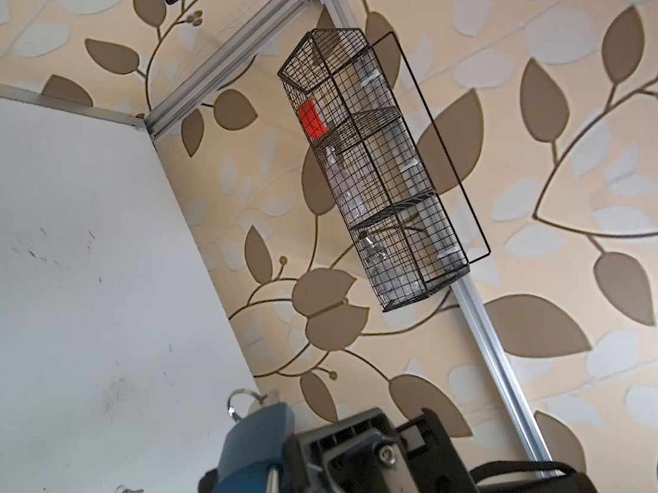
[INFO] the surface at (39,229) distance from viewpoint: 47.6 cm.
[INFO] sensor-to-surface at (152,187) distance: 71.5 cm.
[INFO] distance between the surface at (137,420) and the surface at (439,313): 50.2 cm.
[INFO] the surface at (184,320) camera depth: 64.3 cm.
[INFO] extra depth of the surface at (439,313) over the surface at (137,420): 21.9 cm.
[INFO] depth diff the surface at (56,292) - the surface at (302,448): 35.2 cm.
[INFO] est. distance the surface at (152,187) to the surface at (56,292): 29.7 cm.
